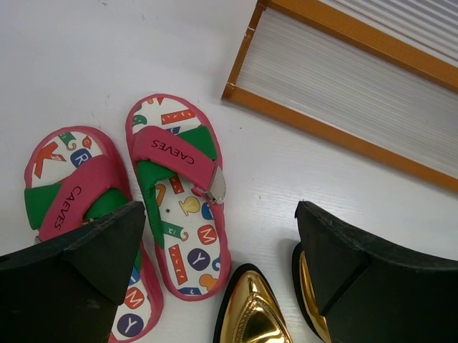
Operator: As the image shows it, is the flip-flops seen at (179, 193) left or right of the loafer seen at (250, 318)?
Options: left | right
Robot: left
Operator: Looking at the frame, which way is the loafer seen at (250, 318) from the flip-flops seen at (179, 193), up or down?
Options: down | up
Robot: down
